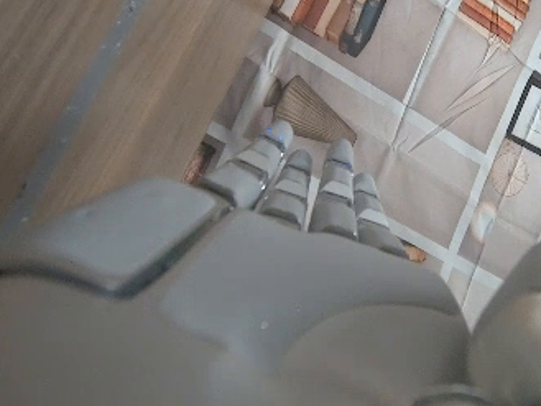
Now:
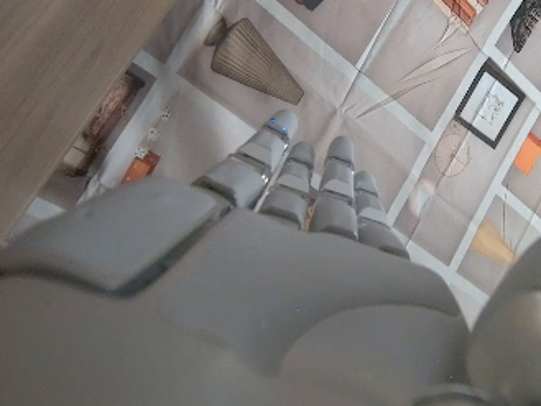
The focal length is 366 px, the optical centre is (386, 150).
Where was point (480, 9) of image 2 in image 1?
[519, 24]
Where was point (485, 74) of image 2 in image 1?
[533, 88]
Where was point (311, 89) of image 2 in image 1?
[363, 131]
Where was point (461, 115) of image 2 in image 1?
[513, 133]
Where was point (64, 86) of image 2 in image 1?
[157, 168]
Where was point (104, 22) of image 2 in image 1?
[184, 107]
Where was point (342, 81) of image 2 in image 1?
[392, 118]
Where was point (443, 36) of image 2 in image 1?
[484, 58]
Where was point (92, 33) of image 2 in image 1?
[176, 119]
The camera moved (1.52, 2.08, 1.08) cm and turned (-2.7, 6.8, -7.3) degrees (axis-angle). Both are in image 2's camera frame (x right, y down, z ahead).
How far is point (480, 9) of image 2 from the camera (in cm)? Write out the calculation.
Same point in image 1: (519, 24)
Lens distortion: small, but non-square pixels can throw off triangulation
Depth ≈ 60.3 cm
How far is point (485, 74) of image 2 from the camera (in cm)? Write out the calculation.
Same point in image 1: (533, 88)
Lens distortion: small, but non-square pixels can throw off triangulation
Depth ≈ 61.2 cm
